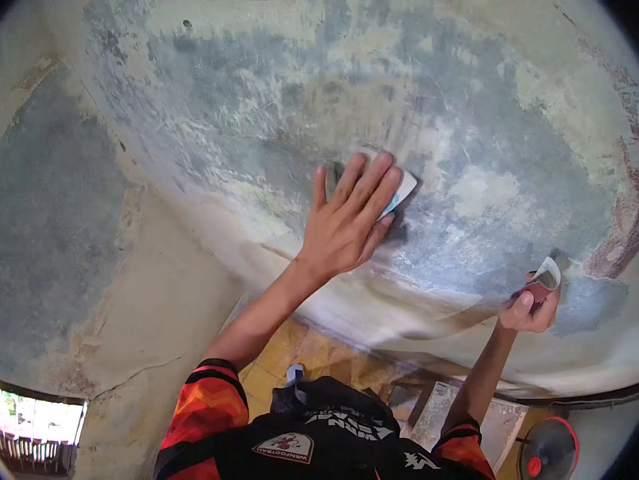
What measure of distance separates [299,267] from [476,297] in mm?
307

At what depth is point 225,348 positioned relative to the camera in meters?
0.347

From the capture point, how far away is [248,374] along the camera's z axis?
1338 mm

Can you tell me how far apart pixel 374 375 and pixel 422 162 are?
4.958ft

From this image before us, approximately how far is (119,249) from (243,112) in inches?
29.03

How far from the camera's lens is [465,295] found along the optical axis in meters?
0.363

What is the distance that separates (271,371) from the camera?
1.403m

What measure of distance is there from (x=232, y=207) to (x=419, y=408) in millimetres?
893

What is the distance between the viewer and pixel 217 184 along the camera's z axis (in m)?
0.478

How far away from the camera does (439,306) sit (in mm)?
457

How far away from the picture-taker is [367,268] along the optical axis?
0.474 meters

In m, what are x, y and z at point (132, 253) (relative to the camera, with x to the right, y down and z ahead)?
(-0.694, 0.049, 0.721)

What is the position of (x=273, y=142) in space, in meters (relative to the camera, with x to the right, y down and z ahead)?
(-0.057, -0.123, 0.287)

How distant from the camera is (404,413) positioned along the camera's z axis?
101.3 centimetres

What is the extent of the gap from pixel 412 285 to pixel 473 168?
0.296 metres

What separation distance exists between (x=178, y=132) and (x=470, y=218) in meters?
0.473

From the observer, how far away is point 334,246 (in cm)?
28.8

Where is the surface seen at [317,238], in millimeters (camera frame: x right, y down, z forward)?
(-2, -2, 307)
